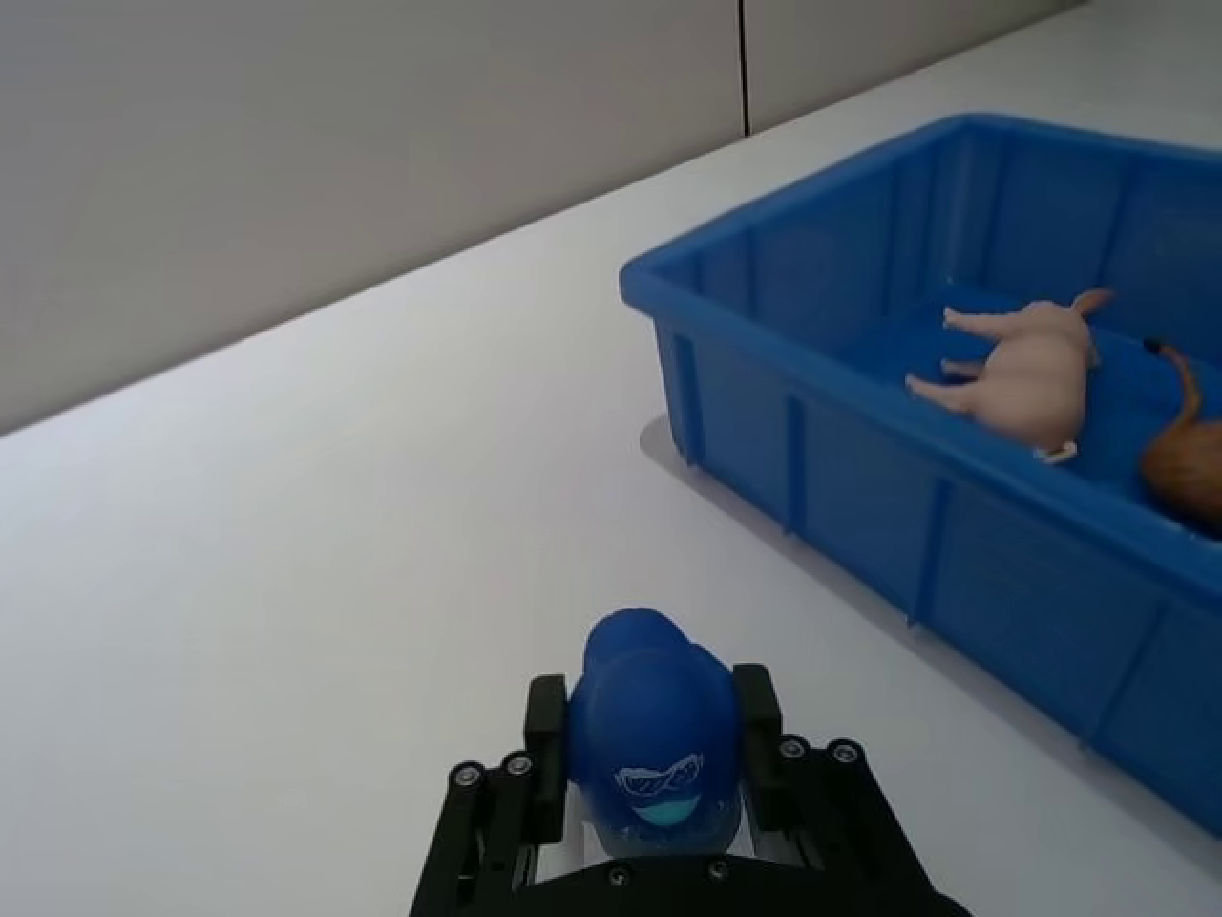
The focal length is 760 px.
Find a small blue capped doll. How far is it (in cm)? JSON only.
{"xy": [653, 746], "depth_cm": 14.3}
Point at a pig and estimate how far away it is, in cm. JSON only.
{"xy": [1020, 365], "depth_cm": 22.6}
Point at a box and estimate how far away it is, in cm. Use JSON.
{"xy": [802, 381], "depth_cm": 17.3}
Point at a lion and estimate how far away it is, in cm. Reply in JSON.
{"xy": [1188, 467], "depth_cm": 20.1}
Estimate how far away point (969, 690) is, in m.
0.184
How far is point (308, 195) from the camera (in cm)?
38.7
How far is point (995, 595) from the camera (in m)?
0.168
